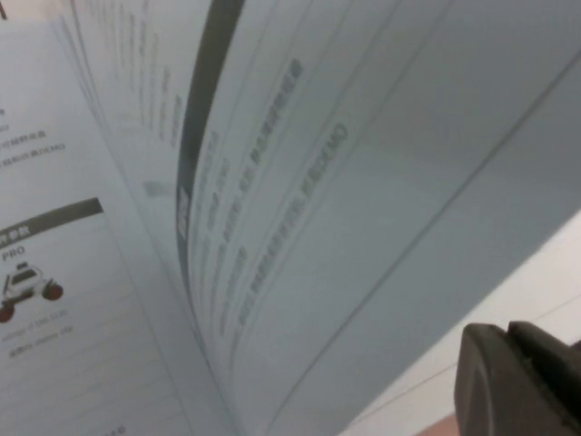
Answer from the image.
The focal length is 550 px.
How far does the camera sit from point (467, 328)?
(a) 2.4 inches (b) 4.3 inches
b
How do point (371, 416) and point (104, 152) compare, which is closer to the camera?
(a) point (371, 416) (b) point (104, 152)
a
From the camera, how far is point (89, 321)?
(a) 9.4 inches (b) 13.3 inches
a
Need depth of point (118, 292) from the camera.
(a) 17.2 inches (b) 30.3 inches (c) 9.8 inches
c
